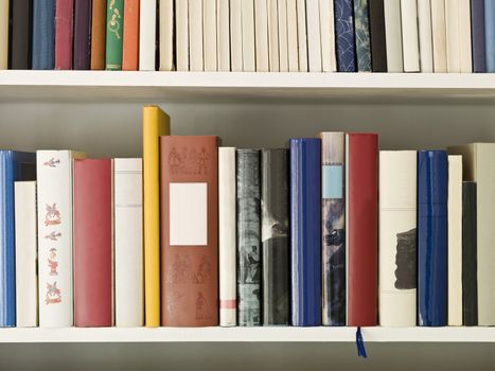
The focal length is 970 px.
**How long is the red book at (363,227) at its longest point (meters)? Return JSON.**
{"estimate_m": 0.24}

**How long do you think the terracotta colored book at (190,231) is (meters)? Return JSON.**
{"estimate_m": 0.23}

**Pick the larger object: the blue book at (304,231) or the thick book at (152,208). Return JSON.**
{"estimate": "thick book"}

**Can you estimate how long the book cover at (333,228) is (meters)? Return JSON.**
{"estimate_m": 0.24}

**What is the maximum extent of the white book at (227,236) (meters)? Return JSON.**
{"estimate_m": 0.22}

